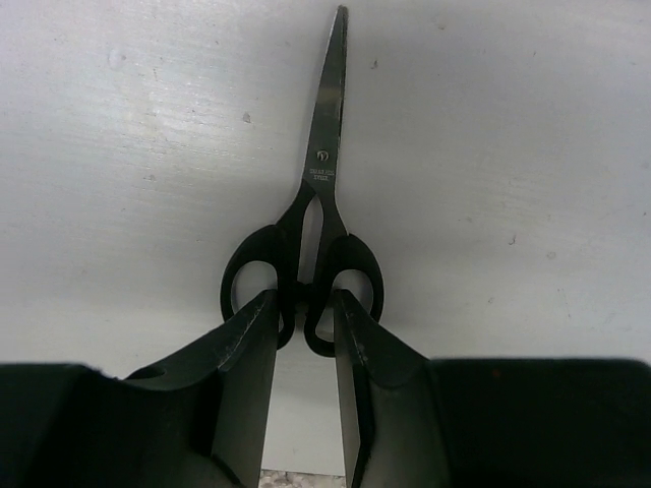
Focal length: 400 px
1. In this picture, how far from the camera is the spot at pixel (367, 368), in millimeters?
Close to 75 millimeters.
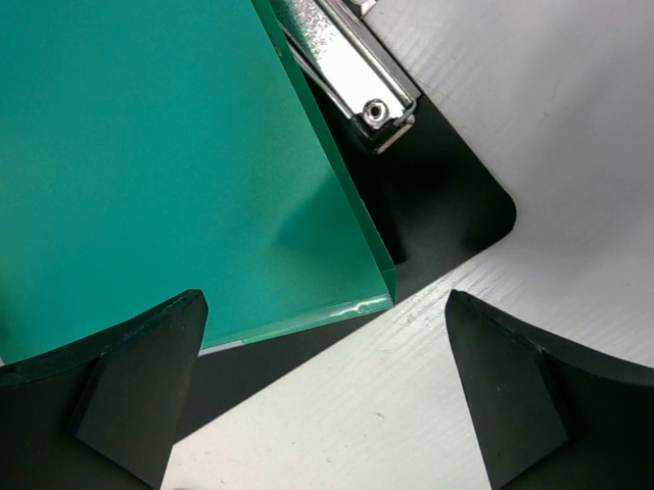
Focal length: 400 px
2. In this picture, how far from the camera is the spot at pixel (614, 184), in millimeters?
Close to 143 millimeters.
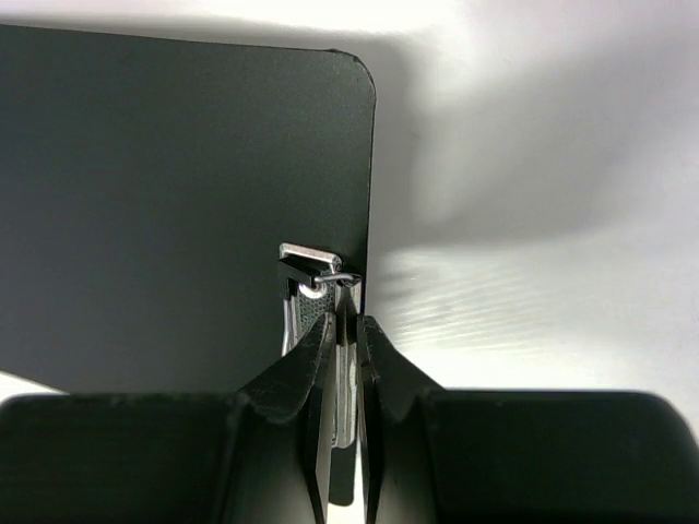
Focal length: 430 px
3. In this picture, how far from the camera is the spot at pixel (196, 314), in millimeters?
Close to 208 millimeters.
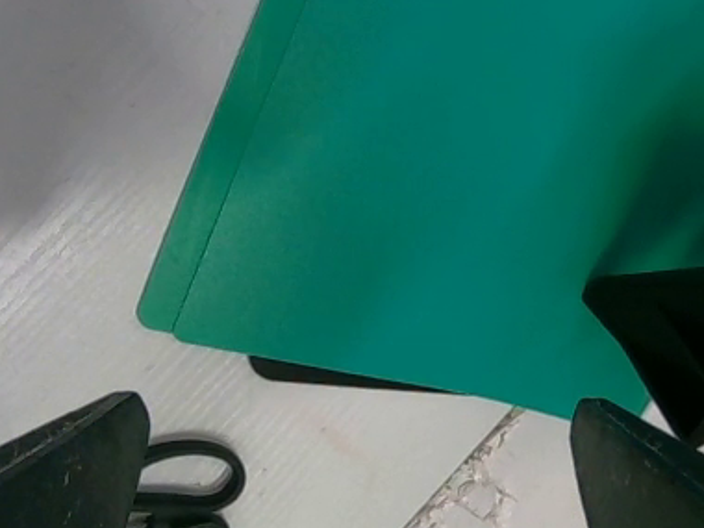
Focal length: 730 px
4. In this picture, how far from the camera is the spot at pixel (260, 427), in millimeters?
Close to 249 millimeters.
